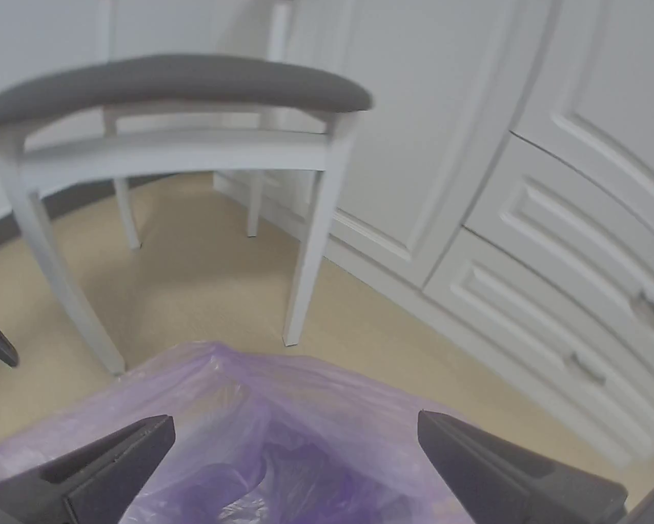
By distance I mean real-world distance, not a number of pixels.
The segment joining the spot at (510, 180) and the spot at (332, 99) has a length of 34.6 cm.
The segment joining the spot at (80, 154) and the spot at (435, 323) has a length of 69.4 cm.
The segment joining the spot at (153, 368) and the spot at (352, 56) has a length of 69.7 cm.
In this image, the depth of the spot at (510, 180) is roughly 39.4 cm.
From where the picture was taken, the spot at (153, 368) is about 38.9 cm away.
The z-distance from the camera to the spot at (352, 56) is 45.2 cm.
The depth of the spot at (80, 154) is 15.8 cm.
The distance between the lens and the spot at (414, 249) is 56.1 cm.
